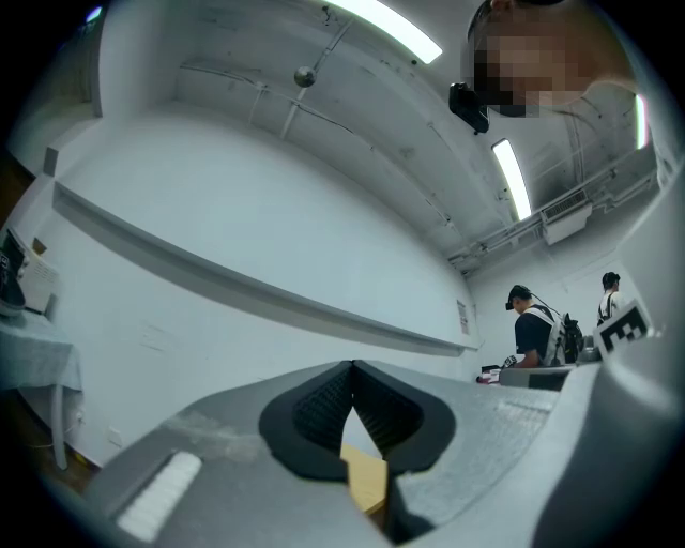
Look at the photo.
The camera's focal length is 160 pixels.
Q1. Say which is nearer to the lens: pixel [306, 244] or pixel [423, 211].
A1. Pixel [306, 244]

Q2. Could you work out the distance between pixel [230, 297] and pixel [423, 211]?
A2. Approx. 2.36 meters

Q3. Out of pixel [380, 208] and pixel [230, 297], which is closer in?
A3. Pixel [230, 297]

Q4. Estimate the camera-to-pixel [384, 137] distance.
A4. Approx. 1.48 meters

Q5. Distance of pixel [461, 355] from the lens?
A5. Approx. 2.07 meters

